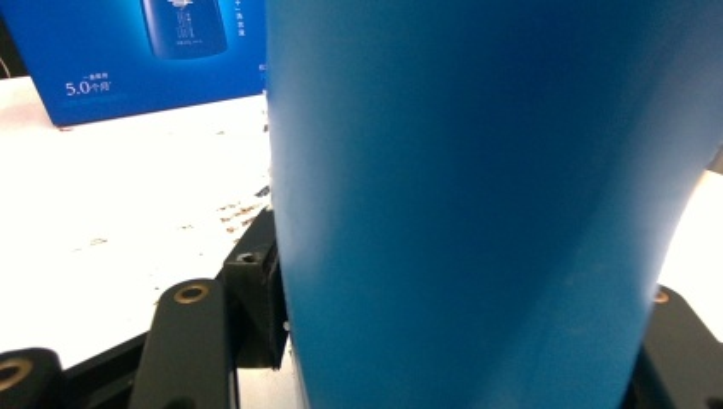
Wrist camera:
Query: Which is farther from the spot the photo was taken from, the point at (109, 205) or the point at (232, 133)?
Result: the point at (232, 133)
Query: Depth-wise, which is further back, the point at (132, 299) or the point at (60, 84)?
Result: the point at (60, 84)
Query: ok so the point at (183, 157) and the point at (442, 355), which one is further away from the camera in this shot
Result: the point at (183, 157)
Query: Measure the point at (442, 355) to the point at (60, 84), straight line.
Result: 38.2 centimetres
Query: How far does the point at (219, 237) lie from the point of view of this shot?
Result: 19.8 centimetres
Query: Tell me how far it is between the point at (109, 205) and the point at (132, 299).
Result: 8.8 centimetres
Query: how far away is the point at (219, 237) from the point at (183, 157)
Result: 10.9 centimetres
